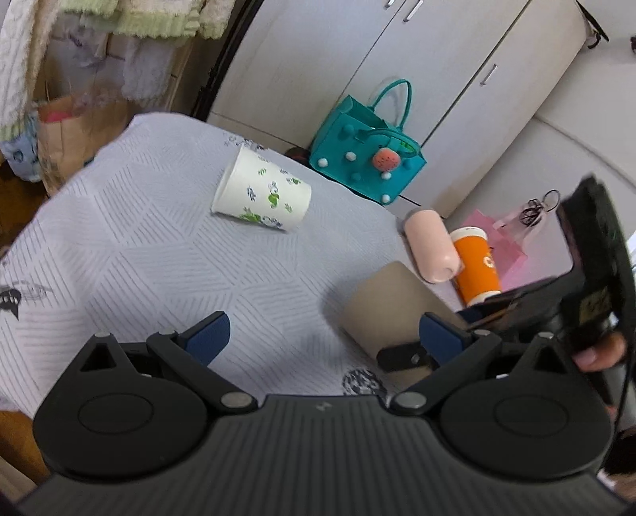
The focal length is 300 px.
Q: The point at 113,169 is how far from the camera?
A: Approx. 22.8 centimetres
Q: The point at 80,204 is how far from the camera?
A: Approx. 18.4 centimetres
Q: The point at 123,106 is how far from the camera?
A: Approx. 71.7 centimetres
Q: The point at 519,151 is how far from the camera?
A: Approx. 100.2 centimetres
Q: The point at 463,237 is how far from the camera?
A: Approx. 45.7 centimetres
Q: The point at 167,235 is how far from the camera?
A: Approx. 22.3 centimetres
